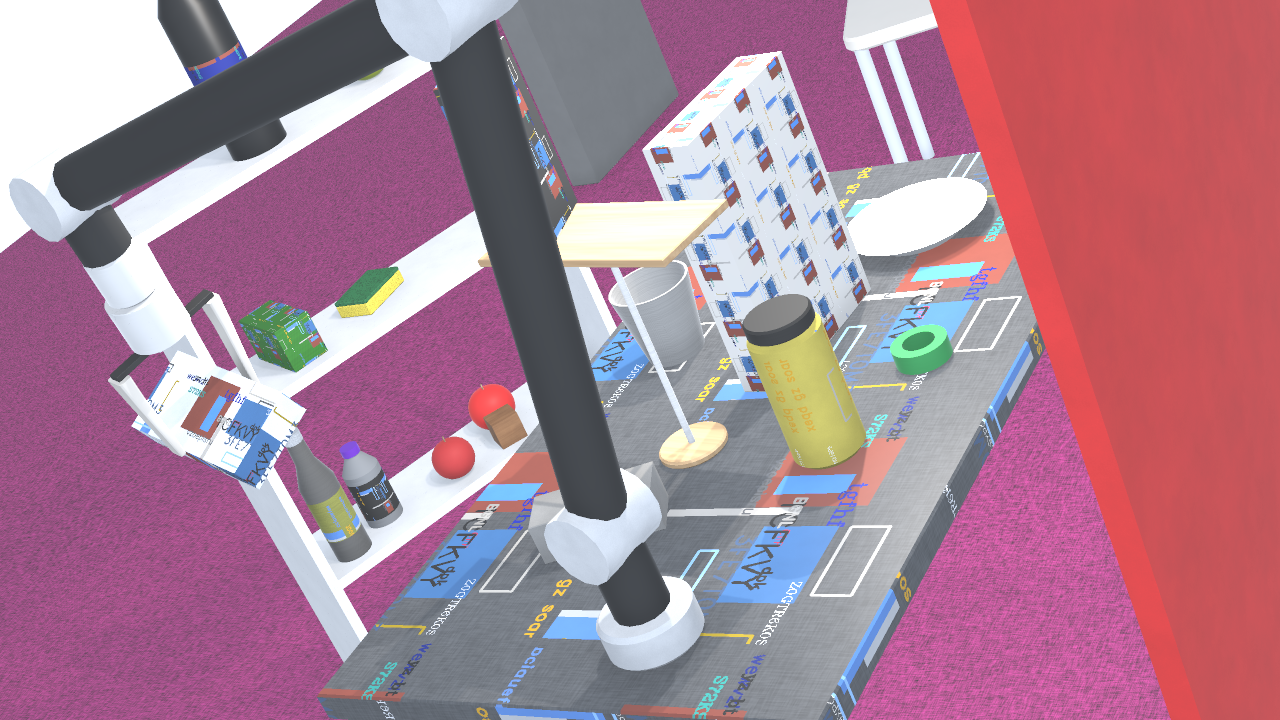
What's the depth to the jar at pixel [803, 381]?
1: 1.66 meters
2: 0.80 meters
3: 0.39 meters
1
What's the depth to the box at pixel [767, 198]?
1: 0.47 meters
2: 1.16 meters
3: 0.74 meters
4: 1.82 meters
4
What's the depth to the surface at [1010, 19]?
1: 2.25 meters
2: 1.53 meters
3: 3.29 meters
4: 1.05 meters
4
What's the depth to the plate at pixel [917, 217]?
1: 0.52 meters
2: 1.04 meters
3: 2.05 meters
3
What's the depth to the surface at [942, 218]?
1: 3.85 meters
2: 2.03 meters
2
